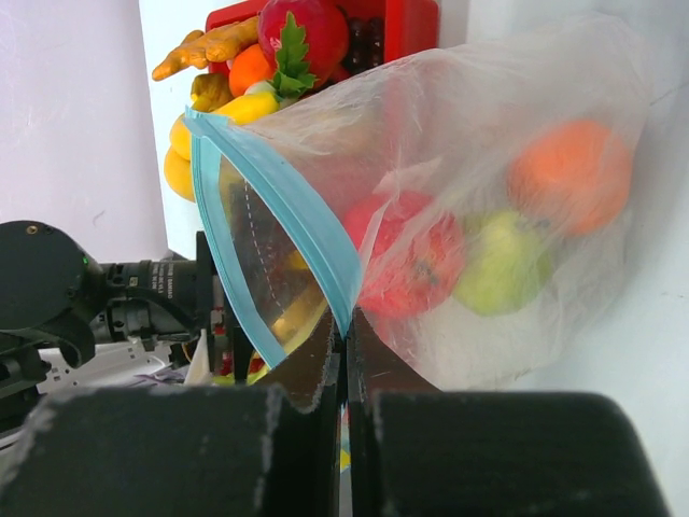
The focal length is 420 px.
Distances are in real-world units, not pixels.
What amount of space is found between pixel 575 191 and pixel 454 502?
0.280 m

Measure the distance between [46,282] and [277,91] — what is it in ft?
0.695

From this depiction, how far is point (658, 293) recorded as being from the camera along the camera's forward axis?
0.299m

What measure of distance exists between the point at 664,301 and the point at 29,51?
996 millimetres

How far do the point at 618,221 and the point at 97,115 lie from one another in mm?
925

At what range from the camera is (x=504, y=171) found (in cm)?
26.5

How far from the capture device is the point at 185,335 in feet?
1.006

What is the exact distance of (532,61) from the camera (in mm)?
280

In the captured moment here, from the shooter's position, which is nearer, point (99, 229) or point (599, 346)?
point (599, 346)

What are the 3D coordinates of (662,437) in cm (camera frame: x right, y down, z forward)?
(23.9, 13.3, 31.6)

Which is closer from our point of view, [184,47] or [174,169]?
[174,169]

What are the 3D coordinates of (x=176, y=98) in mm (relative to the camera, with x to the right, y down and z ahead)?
(-318, -304, 783)

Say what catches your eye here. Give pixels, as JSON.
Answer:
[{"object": "red fruit", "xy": [415, 259]}]

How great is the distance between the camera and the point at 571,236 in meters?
0.284

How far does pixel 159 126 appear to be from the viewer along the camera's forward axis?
86.3 cm

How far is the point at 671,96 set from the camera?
0.884 feet

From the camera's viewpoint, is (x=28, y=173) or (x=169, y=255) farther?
(x=169, y=255)

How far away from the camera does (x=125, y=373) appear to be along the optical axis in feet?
2.063
